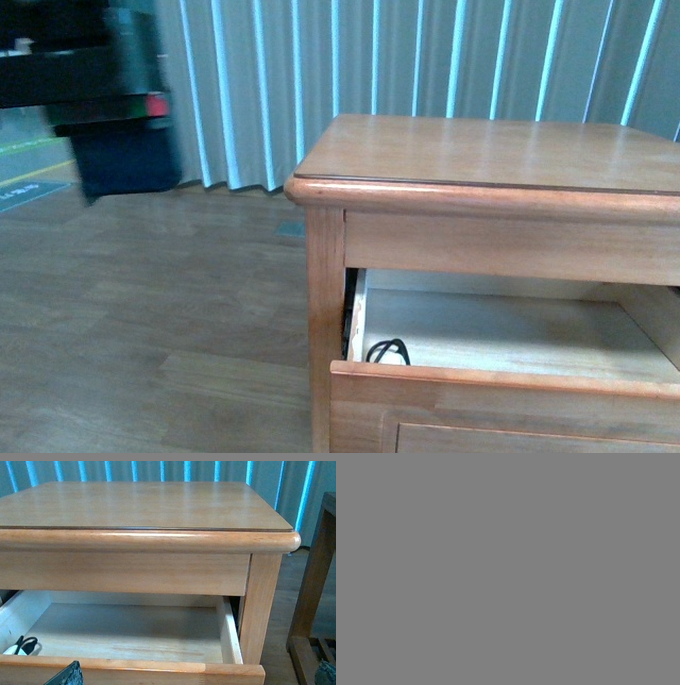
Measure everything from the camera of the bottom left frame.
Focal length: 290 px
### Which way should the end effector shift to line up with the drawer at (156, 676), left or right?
left

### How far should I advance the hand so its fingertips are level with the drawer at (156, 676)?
12.7 cm

